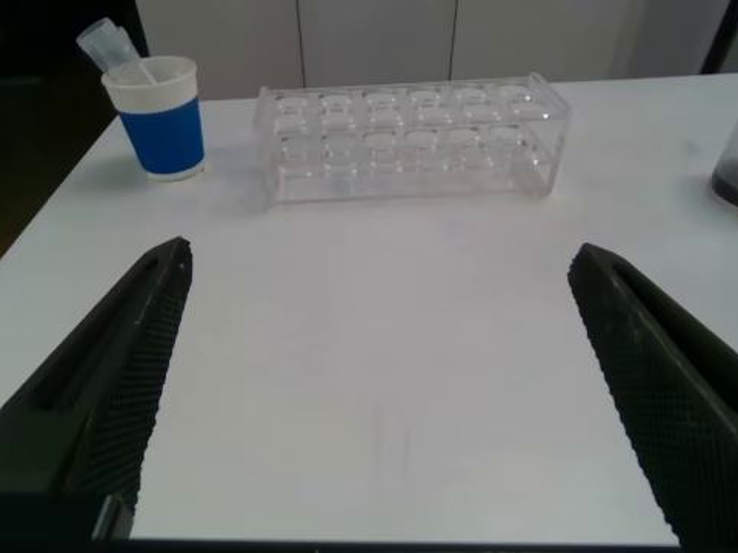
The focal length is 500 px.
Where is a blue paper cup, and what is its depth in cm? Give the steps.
Location: (156, 106)
Edge pixels: (143, 59), (190, 175)
Apparent span = √((190 − 143)² + (175 − 59)²) = 125 px
Real span ≈ 10.9 cm
Distance = focal length × real span / apparent span = 500 × 10.9 / 125 = 43.6 cm
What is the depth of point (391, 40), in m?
1.289
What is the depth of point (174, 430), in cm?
25.9
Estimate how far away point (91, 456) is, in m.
0.071
